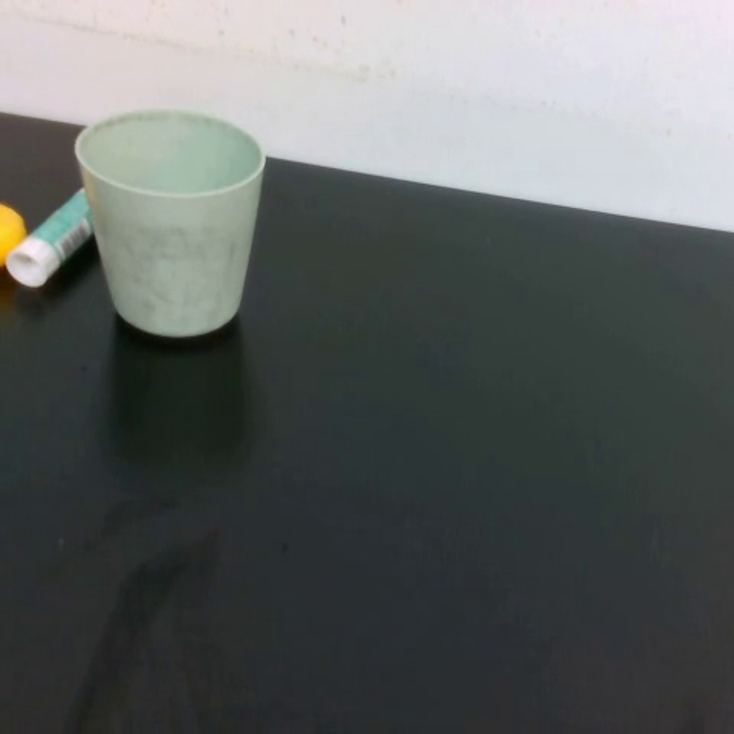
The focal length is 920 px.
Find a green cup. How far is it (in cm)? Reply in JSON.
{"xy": [172, 179], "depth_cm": 46.6}
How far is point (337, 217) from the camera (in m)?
0.575
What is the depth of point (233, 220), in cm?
42.3
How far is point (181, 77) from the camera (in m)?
0.598
